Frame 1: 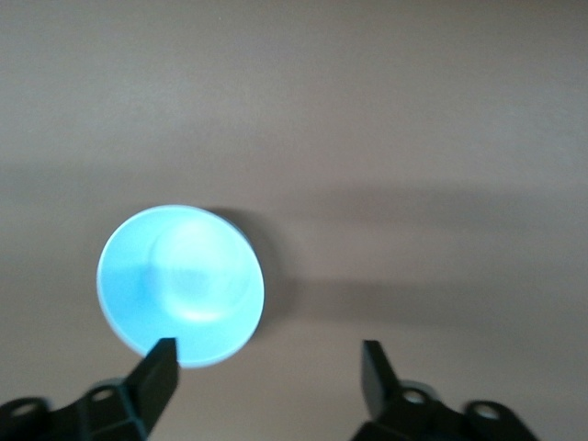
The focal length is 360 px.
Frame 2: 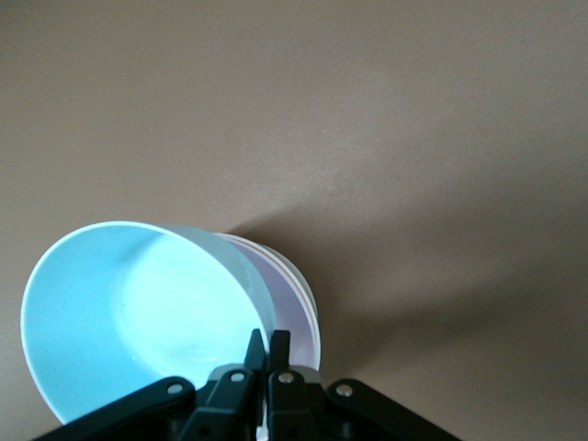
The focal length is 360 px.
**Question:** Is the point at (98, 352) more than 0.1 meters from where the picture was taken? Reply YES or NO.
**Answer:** YES

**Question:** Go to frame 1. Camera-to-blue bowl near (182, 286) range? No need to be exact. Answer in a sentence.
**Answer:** The blue bowl near (182, 286) is at a depth of 0.30 meters.

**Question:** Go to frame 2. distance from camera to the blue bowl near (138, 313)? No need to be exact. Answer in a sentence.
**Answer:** The estimated depth of the blue bowl near (138, 313) from the camera is 0.19 meters.

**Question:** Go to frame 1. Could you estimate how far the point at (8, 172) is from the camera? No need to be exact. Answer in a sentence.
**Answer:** The point at (8, 172) has a depth from the camera of 0.29 meters.

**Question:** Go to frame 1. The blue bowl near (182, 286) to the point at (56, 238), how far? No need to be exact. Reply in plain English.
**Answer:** Straight-line distance, the blue bowl near (182, 286) to the point at (56, 238): 0.11 meters.

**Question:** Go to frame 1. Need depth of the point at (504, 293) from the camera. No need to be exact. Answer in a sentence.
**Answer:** The point at (504, 293) has a depth from the camera of 0.29 meters.

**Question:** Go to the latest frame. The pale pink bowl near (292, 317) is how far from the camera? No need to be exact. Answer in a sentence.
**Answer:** The camera is separated from the pale pink bowl near (292, 317) by 0.22 meters.

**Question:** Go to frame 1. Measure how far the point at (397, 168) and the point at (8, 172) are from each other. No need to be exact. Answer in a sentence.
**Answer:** As the crow flies, the point at (397, 168) to the point at (8, 172) is 0.31 meters.

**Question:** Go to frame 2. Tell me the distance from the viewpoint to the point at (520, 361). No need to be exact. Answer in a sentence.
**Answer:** The distance from the camera to the point at (520, 361) is 0.20 meters.

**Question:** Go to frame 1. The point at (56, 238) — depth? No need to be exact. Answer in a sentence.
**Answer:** The camera's distance to the point at (56, 238) comes out to 0.30 meters.

